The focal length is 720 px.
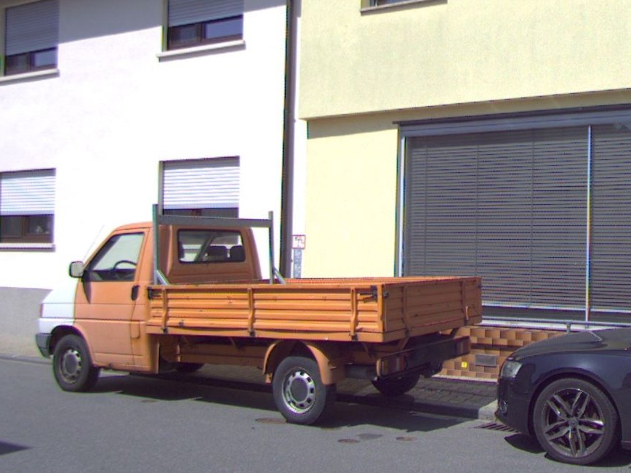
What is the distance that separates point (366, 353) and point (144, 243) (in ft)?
9.36

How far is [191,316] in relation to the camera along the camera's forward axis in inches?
295

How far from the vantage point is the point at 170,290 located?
7.72 metres

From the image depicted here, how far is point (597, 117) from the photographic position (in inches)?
313

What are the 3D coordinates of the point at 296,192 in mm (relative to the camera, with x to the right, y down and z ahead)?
(-227, -612, 10567)

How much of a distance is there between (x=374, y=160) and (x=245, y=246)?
2.06m

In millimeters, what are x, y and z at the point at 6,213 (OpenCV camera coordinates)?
(-5706, -402, 15137)

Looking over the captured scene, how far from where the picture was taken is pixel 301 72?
1037 cm

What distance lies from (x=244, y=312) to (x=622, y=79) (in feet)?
15.5

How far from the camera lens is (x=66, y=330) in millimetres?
8874

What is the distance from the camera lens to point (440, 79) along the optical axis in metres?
9.01

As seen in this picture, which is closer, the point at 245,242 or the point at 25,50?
the point at 245,242

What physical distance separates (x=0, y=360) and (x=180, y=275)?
436 centimetres

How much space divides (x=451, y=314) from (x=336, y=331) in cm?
140

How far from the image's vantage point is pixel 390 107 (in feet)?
31.5

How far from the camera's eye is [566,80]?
314 inches

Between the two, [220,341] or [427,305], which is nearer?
[427,305]

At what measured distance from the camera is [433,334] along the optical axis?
7.27m

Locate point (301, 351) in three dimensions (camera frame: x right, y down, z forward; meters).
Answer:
(-0.11, 1.03, 6.83)

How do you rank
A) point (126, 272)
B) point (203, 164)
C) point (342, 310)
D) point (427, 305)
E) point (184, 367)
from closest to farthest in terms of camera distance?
1. point (342, 310)
2. point (427, 305)
3. point (126, 272)
4. point (184, 367)
5. point (203, 164)

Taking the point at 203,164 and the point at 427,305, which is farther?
the point at 203,164

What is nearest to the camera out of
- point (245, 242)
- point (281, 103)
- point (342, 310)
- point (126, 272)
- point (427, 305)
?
point (342, 310)

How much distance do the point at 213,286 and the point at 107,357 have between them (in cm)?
181
